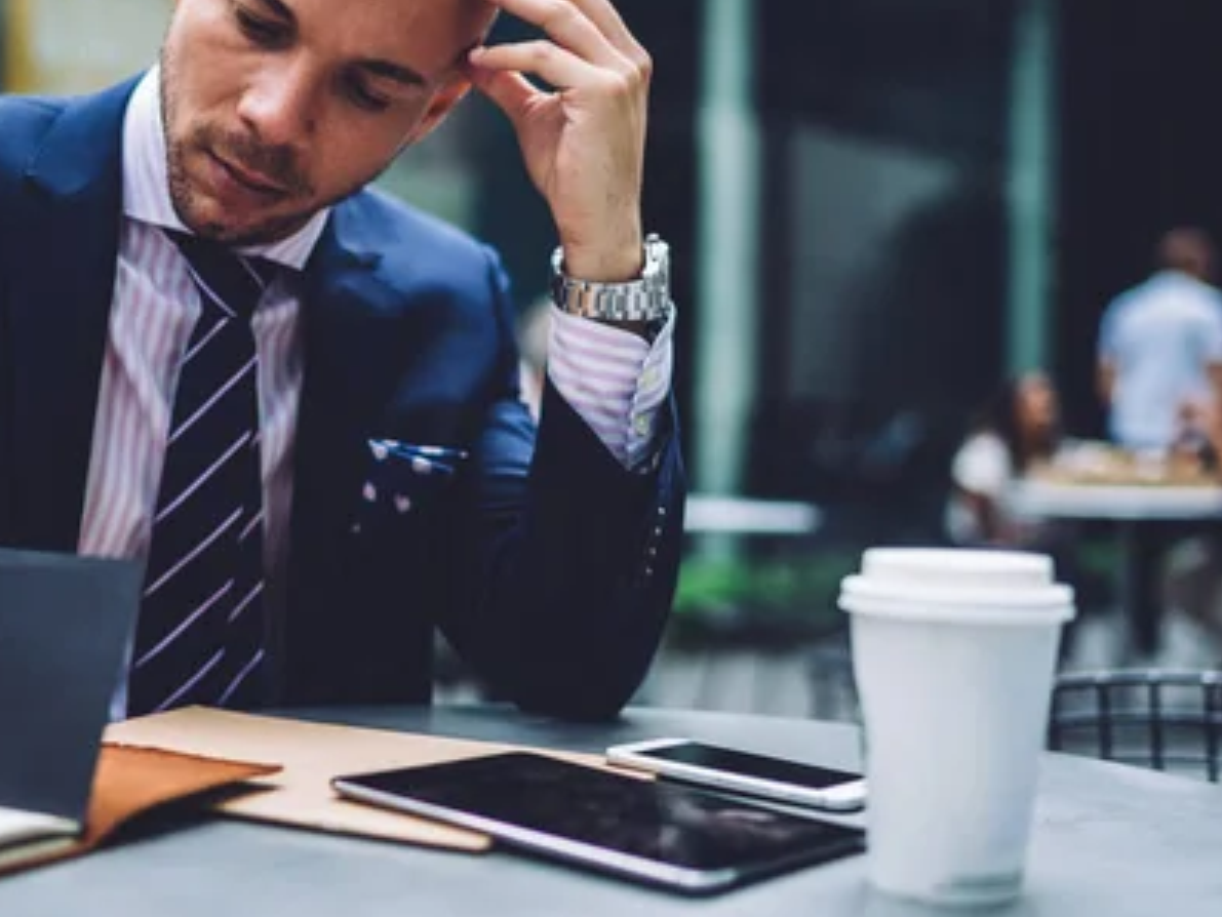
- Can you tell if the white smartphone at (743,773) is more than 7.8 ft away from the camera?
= No.
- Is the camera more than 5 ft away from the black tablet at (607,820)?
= No.
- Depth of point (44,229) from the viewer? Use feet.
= 4.8
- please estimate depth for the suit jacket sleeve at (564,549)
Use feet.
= 4.8
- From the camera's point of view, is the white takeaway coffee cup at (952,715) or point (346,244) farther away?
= point (346,244)
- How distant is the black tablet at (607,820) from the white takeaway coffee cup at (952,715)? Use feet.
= 0.6
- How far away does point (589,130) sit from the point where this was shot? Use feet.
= 4.7
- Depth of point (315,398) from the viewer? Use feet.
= 5.0
